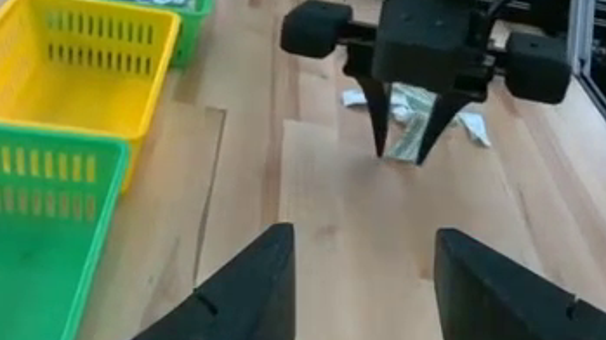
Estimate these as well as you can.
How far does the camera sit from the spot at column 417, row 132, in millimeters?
452 millimeters
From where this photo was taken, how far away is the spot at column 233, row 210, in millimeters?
358 millimeters
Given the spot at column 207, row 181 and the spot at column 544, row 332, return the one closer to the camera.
the spot at column 544, row 332
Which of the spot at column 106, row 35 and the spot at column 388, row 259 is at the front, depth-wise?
the spot at column 388, row 259
